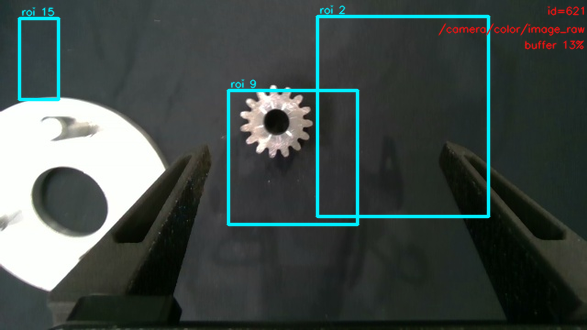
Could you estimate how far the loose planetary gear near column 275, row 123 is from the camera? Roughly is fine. The depth is 0.19 m.
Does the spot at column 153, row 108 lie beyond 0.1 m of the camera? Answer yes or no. Yes
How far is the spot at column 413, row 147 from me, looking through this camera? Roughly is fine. 0.20 m, roughly.
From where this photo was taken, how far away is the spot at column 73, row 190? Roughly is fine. Around 0.20 m.
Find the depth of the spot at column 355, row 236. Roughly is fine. Estimated at 0.22 m.
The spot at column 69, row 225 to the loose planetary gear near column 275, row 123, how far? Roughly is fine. Roughly 0.16 m.
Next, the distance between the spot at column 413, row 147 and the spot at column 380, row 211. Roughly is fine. I'd say 0.05 m.
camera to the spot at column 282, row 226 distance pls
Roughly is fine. Looks like 0.21 m.
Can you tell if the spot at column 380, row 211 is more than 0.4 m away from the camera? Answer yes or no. No
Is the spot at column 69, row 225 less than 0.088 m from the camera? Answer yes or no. No
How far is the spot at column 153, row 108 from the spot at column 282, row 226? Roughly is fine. It's about 0.12 m.
